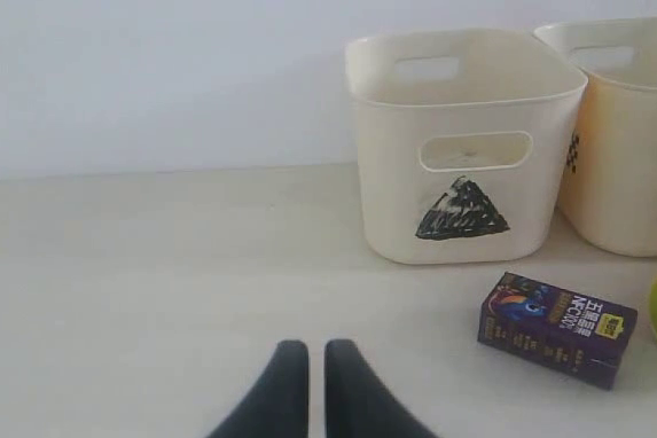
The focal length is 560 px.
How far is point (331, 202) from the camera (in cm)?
61.2
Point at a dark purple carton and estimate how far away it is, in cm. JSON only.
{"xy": [575, 333], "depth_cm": 35.6}
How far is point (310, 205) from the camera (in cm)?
60.8
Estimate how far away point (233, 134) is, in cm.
69.0
